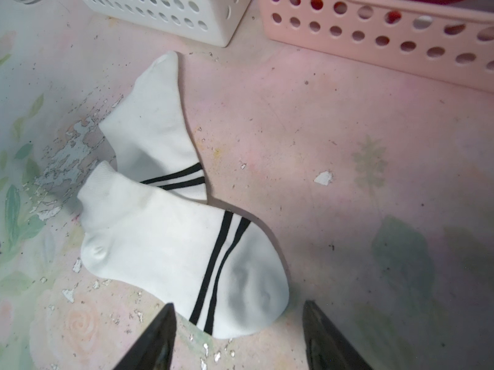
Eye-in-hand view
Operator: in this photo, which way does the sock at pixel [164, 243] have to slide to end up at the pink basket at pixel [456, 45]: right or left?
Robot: Right
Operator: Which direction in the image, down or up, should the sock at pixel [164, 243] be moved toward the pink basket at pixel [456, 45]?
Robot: Up
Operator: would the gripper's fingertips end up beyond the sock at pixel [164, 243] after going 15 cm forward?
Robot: Yes
